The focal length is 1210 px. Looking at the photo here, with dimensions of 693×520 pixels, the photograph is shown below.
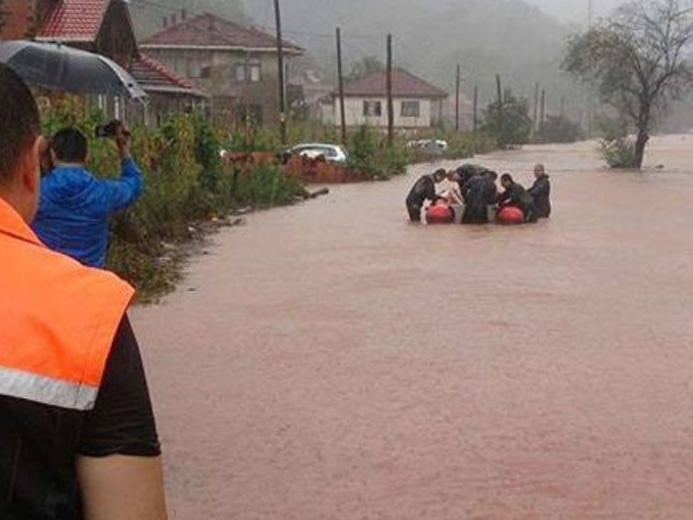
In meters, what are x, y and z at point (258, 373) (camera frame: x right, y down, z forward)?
(-0.66, 0.85, 9.02)

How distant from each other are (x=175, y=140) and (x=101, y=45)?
19.5 meters

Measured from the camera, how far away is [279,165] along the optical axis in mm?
27789

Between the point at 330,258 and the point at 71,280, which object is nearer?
the point at 71,280

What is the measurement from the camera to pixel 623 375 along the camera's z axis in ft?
29.6

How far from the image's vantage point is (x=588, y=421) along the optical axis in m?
7.62

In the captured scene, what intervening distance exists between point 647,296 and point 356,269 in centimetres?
383

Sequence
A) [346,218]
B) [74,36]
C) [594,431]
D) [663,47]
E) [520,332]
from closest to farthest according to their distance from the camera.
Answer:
1. [594,431]
2. [520,332]
3. [346,218]
4. [74,36]
5. [663,47]

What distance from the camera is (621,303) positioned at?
1265 centimetres

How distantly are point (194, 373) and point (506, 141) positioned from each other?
67.6m

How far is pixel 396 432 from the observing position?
729 cm

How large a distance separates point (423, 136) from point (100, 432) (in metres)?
64.9

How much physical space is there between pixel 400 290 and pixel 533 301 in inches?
60.6

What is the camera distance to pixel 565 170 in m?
46.6

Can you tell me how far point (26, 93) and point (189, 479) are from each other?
4.68 m

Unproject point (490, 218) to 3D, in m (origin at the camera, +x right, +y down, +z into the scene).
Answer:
(2.56, -0.74, 21.43)

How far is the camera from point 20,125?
1811 millimetres

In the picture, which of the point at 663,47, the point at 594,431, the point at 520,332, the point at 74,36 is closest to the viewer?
the point at 594,431

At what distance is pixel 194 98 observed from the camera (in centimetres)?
4731

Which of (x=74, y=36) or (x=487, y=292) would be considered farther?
(x=74, y=36)

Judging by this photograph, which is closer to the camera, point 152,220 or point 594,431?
point 594,431

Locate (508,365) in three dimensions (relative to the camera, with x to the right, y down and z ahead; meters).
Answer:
(1.26, 0.83, 9.40)

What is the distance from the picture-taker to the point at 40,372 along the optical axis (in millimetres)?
1572
